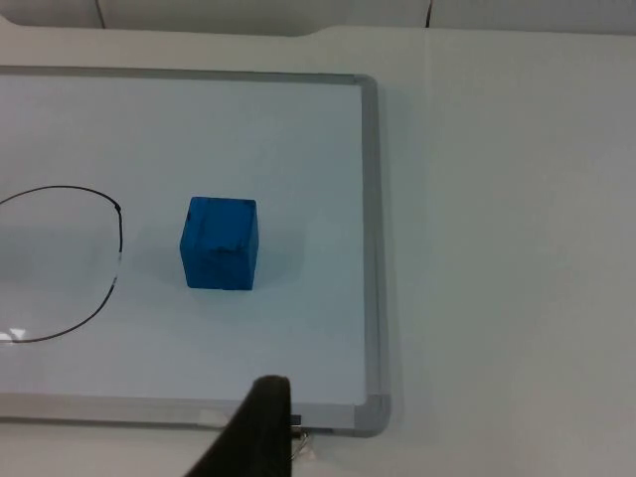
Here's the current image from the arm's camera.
How much farther than point (144, 395) is point (178, 173) from the camera?
Answer: About 13.5 centimetres
Report the point-to-point distance between the blue cube at (220, 243) and point (144, 395).
Answer: About 11.4 centimetres
The blue cube at (220, 243) is less than 89 centimetres from camera, true? (Y/N)
Answer: Y
Checking: how far is point (218, 273) from my camera right now?
Answer: About 44.7 centimetres
Judge whether point (423, 226) lies more than 21 centimetres away from the camera. (Y/N)
Answer: Y
How much further away from here is point (569, 185) than point (358, 365)?
Answer: About 12.0 centimetres
Point (64, 446) is how far from the camera?
Answer: About 39.2 centimetres
